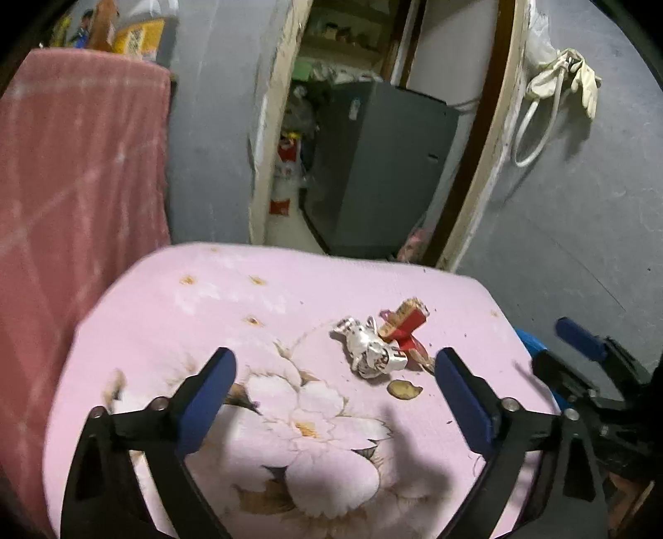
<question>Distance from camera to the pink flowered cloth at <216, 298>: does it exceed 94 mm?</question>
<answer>yes</answer>
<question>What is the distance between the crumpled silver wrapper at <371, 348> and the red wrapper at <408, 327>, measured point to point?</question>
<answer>48 mm</answer>
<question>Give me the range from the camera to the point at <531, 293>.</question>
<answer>660 mm</answer>
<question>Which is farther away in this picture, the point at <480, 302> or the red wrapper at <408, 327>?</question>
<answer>the point at <480, 302></answer>
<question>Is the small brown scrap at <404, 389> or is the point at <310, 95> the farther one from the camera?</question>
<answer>the point at <310, 95></answer>
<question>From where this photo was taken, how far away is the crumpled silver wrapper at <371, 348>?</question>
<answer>157 mm</answer>
